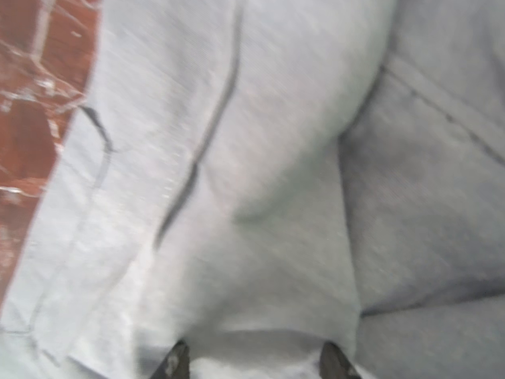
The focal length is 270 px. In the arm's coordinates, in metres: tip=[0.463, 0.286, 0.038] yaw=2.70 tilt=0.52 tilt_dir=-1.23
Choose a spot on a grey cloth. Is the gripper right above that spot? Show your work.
Grey cloth: at (423, 183)
Going straight down, the gripper lands at: (264, 328)
Gap right in the image ≈ 0.053 m
Gap up in the image ≈ 0.057 m
Image right, in the arm's axes = (cos(yaw), sin(yaw)) = (cos(2.70), sin(2.70)) = (-0.904, 0.427)
Image up, in the arm's axes = (-sin(yaw), cos(yaw)) = (-0.427, -0.904)
Move = gap right * image right + gap up * image up = 0.053 * (-0.904, 0.427) + 0.057 * (-0.427, -0.904) = (-0.072, -0.029) m
Target = tip + move = (0.463, 0.286) + (-0.072, -0.029) = (0.391, 0.257) m
Length of the move = sqrt((-0.072)^2 + (-0.029)^2) = 0.078 m
Lined up (within 0.02 m)? 0.078 >= 0.02, so no
